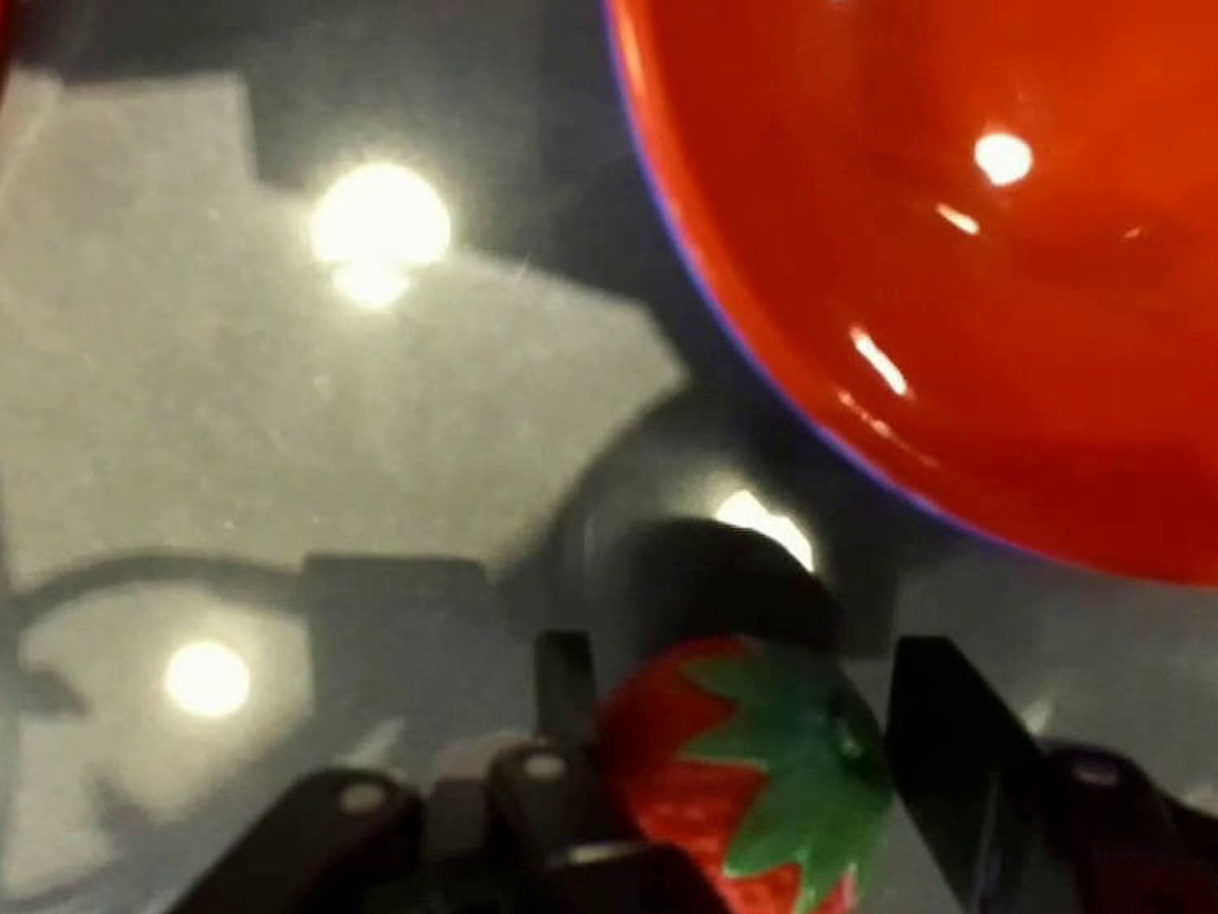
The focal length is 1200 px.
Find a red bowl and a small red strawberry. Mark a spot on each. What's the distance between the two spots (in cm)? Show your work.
Red bowl: at (1156, 295), depth: about 15.6 cm
Small red strawberry: at (747, 785), depth: about 14.9 cm
Offset across the image: about 8.3 cm
Depth offset = 15.6 - 14.9 = 0.7 cm
Straight-line distance = sqrt(offset across the image^2 + depth offset^2) = sqrt(8.3^2 + 0.7^2) = 8.3 cm
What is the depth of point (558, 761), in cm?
12.5
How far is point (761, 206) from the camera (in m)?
0.134
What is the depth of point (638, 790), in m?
0.150
